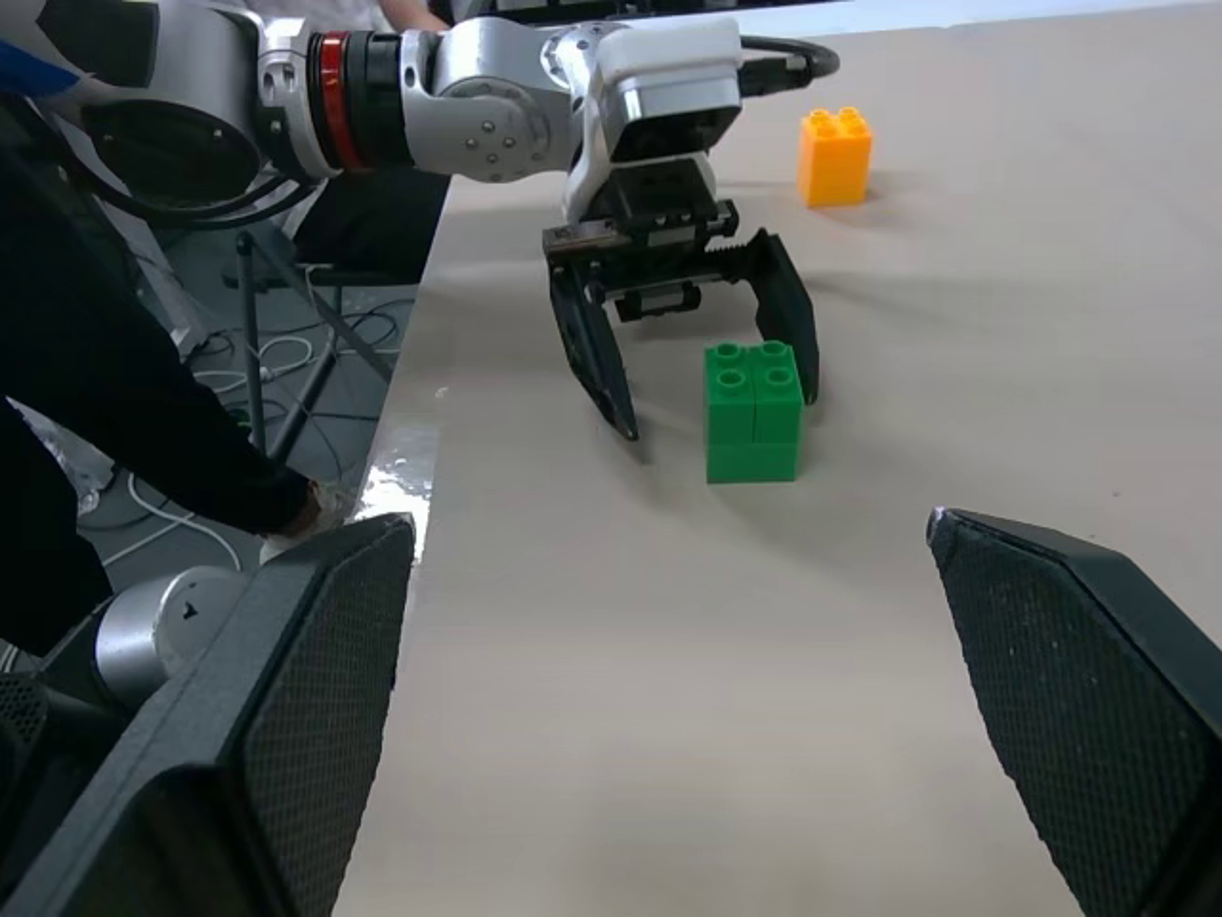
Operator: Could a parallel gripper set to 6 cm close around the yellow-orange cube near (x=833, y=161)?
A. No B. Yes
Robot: B
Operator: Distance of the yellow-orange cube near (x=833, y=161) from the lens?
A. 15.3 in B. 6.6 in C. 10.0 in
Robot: A
